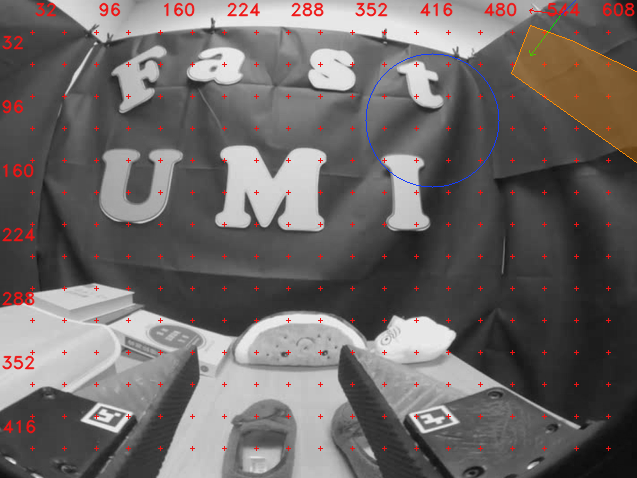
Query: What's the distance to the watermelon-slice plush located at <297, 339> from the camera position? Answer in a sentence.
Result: The range from the camera to the watermelon-slice plush located at <297, 339> is 59.7 centimetres.
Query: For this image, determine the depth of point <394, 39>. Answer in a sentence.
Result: From where the picture was taken, point <394, 39> is about 100.0 centimetres away.
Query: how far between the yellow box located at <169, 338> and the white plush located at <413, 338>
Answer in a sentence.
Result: Measured in 3D, the distance from the yellow box located at <169, 338> to the white plush located at <413, 338> is 53.7 centimetres.
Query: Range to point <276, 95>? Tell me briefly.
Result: The z-distance from the camera to point <276, 95> is 92.8 centimetres.
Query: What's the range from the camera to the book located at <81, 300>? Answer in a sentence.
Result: The scene depth at the book located at <81, 300> is 50.3 centimetres.
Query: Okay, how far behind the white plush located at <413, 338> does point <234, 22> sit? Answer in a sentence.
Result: The distance from the camera to point <234, 22> exceeds that to the white plush located at <413, 338> by 31.1 centimetres.
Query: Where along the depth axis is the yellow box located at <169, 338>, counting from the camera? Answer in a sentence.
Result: From the lens, the yellow box located at <169, 338> is about 52.8 centimetres away.
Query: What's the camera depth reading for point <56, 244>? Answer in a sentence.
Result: In this image, the depth of point <56, 244> is roughly 76.7 centimetres.
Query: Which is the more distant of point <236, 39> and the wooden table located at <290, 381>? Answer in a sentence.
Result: From the camera's viewpoint, the farther of point <236, 39> and the wooden table located at <290, 381> is point <236, 39>.
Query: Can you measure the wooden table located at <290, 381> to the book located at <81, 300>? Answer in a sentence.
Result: The distance of the wooden table located at <290, 381> from the book located at <81, 300> is about 53.1 centimetres.
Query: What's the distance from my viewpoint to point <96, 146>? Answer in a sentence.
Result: From the viewpoint of this photo, point <96, 146> is 82.1 centimetres away.
